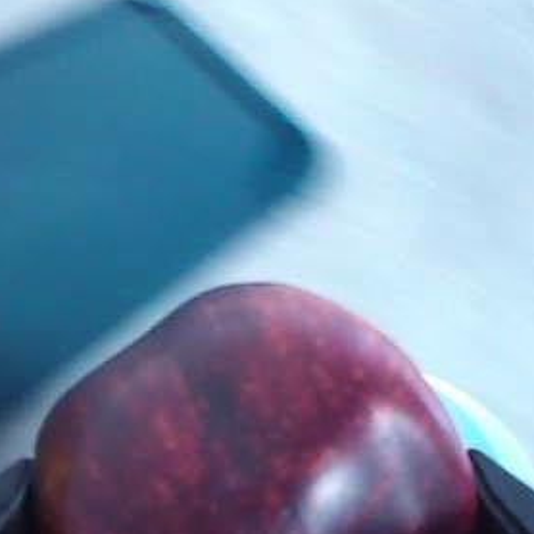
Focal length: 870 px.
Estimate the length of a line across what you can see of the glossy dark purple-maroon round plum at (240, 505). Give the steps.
True size ≈ 5.4 cm
Opposite edges: (35, 510), (475, 500)
Size in the image = √((475 − 35)² + (510 − 500)²) = 440 px
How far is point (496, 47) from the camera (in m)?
0.567
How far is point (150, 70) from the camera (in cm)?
46.2
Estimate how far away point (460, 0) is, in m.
0.584
